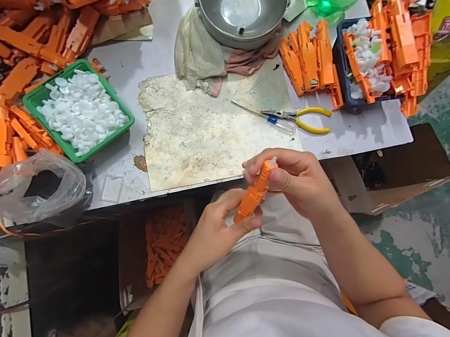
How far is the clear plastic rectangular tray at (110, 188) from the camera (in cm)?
32.8
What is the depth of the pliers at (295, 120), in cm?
36.0
